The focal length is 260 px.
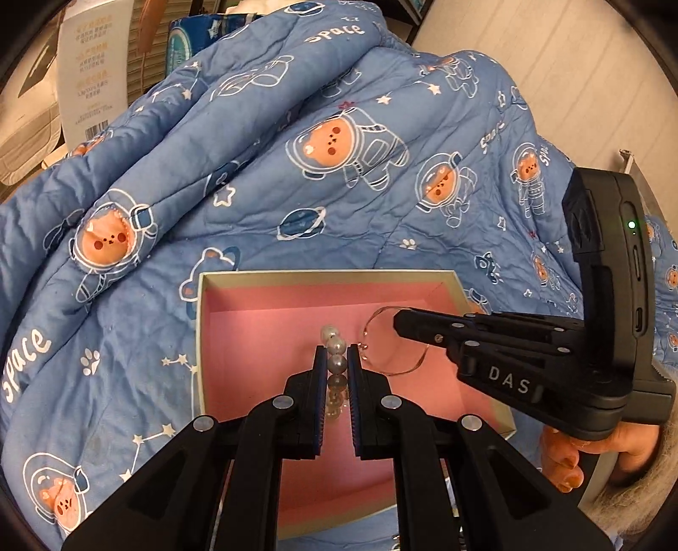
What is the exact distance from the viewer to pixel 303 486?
12.8 cm

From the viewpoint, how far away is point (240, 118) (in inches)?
6.32

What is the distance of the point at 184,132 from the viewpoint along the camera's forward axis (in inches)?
5.62

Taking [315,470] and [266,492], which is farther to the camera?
[315,470]

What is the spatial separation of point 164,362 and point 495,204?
445 mm

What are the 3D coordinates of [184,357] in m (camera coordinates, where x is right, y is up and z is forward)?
(-0.102, -0.048, 0.147)

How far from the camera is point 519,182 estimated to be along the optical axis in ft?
1.038

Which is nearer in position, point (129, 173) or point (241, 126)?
point (129, 173)

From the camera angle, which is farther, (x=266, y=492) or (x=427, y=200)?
(x=427, y=200)

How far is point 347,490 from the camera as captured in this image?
0.438ft

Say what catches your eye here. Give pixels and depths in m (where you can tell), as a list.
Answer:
- blue quilt (339, 190): 0.236 m
- bangle (373, 321)
- white carton (91, 63)
- pearl bracelet (334, 339)

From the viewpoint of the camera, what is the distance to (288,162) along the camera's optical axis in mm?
200

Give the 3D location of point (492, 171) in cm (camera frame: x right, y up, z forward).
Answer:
(22.0, 16.3, 29.9)

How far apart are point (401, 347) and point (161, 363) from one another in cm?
18.4

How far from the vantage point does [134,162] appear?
0.147 m

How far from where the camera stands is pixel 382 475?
0.146 m

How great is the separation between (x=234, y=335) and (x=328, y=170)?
15.6 centimetres

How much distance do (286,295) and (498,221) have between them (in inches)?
13.65
